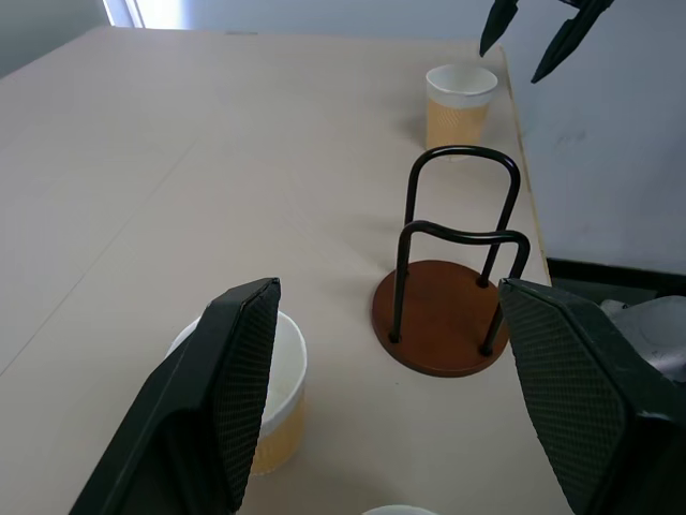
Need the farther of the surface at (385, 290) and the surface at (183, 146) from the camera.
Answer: the surface at (183, 146)
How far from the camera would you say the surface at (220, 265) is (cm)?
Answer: approximately 36.4 centimetres
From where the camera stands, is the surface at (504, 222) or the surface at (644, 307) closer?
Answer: the surface at (504, 222)
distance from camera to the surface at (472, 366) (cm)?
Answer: approximately 28.1 centimetres
